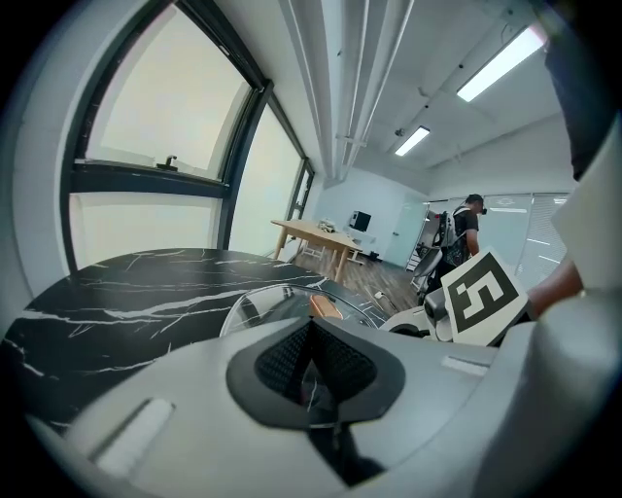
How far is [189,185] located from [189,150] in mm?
198

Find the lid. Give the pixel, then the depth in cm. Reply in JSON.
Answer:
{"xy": [268, 305], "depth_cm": 28.1}

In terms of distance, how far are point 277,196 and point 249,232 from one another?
0.70m

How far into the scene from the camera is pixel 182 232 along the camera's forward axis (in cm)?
69.8

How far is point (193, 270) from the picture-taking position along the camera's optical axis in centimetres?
29.4

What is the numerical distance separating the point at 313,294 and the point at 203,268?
288 millimetres

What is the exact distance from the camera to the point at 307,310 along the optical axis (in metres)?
0.30

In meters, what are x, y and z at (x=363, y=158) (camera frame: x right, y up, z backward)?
(1.553, 2.471, -3.654)

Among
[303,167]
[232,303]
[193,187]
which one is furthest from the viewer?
[303,167]

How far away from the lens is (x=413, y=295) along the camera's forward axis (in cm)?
259.5

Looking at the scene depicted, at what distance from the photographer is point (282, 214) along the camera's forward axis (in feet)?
7.64

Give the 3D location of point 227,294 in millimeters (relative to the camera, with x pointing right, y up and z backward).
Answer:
(-167, -101, -271)

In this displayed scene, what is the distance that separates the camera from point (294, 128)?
142.3 cm

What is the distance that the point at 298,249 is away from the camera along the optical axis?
2.89 meters

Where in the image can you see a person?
(467,233)

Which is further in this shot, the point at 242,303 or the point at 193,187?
the point at 193,187

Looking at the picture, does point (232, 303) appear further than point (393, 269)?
No

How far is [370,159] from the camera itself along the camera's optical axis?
11.906 ft

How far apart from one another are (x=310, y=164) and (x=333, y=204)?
59.17 inches
